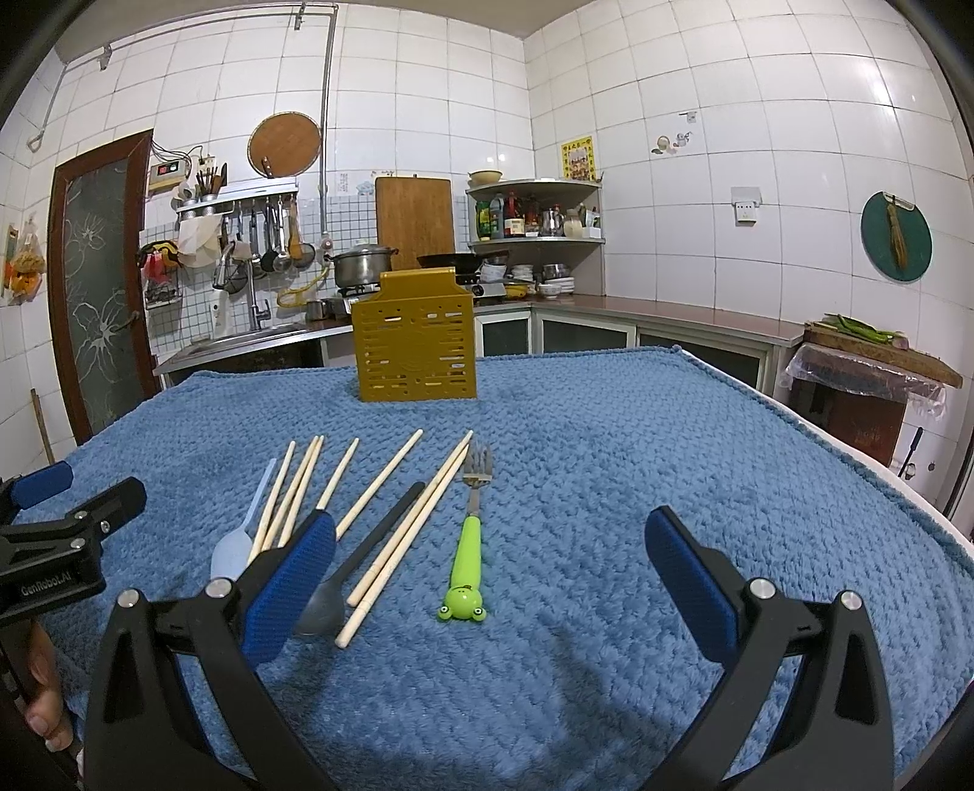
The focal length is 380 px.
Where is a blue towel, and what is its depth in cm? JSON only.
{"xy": [583, 674], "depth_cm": 12.8}
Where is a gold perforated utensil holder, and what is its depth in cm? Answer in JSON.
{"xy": [414, 330], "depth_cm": 44.2}
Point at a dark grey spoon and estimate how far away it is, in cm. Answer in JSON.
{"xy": [322, 616], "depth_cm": 15.0}
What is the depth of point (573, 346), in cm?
148.7
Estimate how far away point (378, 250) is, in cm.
135.4
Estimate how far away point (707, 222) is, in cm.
132.9
